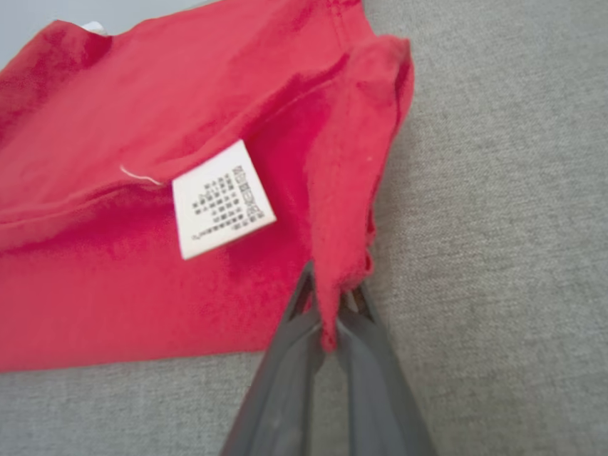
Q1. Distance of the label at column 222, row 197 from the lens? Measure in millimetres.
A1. 102 mm

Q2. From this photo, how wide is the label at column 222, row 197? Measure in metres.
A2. 0.027 m

